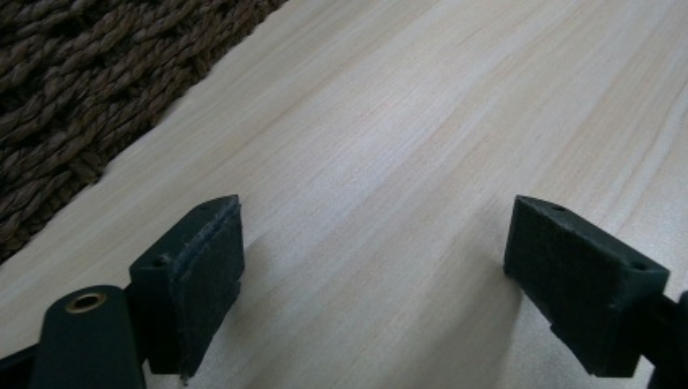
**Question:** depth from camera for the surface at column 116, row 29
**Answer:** The surface at column 116, row 29 sits 10.6 centimetres from the camera.

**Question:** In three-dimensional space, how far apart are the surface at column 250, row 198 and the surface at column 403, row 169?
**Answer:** Straight-line distance, the surface at column 250, row 198 to the surface at column 403, row 169: 5.2 centimetres.

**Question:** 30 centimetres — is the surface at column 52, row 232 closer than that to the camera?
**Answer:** yes

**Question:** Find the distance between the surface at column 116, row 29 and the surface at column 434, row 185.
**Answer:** distance from the surface at column 116, row 29 to the surface at column 434, row 185 is roughly 11.1 centimetres

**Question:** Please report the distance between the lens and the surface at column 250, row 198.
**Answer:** The depth of the surface at column 250, row 198 is 11.6 centimetres.

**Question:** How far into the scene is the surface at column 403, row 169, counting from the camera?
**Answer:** The distance between the lens and the surface at column 403, row 169 is 12.2 centimetres.

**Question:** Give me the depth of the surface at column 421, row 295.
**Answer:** Measured from the camera, the surface at column 421, row 295 is 10.2 centimetres away.

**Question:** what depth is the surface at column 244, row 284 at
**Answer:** Measured from the camera, the surface at column 244, row 284 is 10.3 centimetres away.

